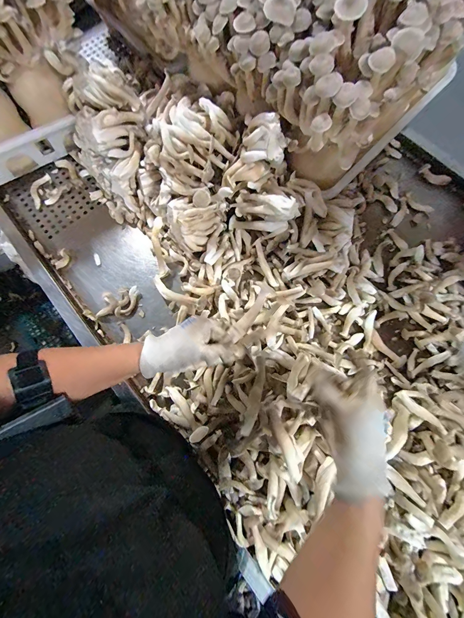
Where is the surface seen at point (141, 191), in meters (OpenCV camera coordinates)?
(-0.197, -0.257, 0.573)

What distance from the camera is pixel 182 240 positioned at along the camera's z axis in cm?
53.9

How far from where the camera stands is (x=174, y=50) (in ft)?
1.687

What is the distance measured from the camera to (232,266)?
1.822 ft

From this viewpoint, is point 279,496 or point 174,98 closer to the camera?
point 279,496

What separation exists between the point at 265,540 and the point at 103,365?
394mm

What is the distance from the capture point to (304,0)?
0.366 m

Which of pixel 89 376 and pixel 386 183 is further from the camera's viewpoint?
pixel 386 183

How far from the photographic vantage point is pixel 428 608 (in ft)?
1.252

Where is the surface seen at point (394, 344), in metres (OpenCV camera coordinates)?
(0.328, 0.072, 0.527)

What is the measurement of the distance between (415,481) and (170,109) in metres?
0.801

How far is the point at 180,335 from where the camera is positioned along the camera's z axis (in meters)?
0.345

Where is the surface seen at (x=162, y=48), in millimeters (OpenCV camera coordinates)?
(-134, -503, 505)

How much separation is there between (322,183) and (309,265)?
15.7cm

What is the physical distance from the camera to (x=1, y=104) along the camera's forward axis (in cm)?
54.3

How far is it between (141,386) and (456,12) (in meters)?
0.766

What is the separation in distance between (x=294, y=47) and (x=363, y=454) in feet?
1.672

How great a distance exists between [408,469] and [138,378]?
0.511 m

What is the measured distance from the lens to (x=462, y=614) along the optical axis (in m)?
0.389

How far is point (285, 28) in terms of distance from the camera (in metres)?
0.359

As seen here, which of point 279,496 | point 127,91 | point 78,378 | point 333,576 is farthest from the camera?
point 127,91

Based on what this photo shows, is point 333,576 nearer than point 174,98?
Yes

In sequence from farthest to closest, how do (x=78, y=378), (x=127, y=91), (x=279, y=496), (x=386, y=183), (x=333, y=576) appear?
(x=386, y=183) → (x=127, y=91) → (x=279, y=496) → (x=78, y=378) → (x=333, y=576)
